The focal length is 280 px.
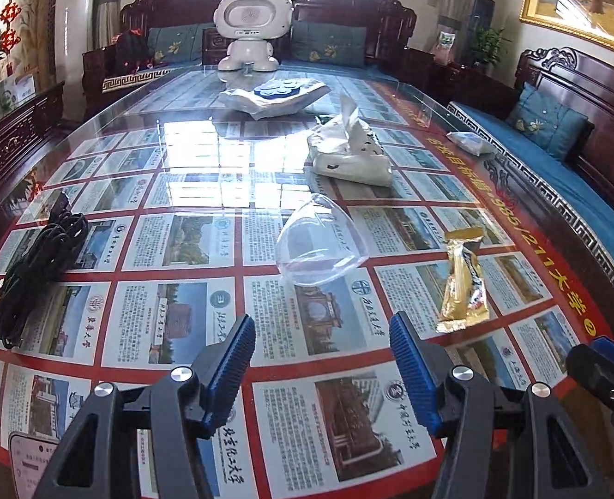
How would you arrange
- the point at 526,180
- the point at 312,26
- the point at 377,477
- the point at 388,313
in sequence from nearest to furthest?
the point at 377,477 → the point at 388,313 → the point at 526,180 → the point at 312,26

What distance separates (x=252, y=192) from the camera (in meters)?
0.291

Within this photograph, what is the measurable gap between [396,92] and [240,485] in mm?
1026

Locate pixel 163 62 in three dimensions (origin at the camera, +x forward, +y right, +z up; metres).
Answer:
(1.485, -1.035, 1.305)

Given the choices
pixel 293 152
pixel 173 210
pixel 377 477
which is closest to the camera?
pixel 377 477

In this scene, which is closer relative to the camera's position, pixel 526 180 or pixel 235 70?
pixel 526 180

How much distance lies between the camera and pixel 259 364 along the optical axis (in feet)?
0.538

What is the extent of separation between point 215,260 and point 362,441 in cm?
16.9

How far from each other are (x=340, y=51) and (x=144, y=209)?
191.4cm

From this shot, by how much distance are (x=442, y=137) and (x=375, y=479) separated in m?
0.602

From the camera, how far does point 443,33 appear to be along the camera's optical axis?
4.484 feet

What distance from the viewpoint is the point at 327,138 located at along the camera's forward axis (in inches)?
12.71

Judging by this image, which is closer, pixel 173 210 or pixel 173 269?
pixel 173 269

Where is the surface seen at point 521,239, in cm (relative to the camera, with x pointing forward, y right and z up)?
(29.2, 27.9, 1.2)

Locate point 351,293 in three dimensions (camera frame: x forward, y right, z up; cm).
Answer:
(21.1, 3.3, -3.3)

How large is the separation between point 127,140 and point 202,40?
1.306 metres

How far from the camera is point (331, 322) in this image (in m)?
0.191

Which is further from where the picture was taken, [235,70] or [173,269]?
[235,70]

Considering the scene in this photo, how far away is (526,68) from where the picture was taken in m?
1.153

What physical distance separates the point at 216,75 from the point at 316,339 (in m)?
0.888

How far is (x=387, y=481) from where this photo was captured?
115 mm

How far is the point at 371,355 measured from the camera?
17.5 centimetres

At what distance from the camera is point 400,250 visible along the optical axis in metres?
0.251
